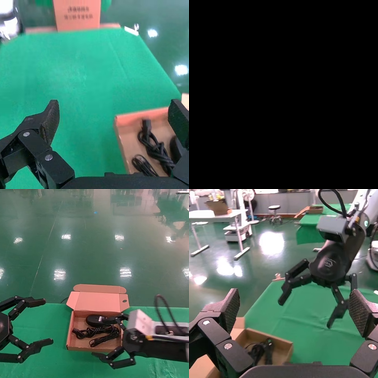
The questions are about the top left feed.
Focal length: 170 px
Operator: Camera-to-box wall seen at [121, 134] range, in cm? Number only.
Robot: 42.8
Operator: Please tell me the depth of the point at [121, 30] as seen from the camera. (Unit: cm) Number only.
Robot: 76.1
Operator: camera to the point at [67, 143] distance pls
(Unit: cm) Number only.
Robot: 40.7
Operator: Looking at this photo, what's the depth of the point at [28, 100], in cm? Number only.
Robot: 48.9
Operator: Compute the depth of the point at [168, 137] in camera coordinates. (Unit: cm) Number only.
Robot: 42.5
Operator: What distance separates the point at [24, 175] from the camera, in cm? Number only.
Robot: 35.6
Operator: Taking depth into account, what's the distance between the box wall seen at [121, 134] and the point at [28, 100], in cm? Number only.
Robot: 27.0
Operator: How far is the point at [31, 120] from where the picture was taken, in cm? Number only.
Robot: 11.6
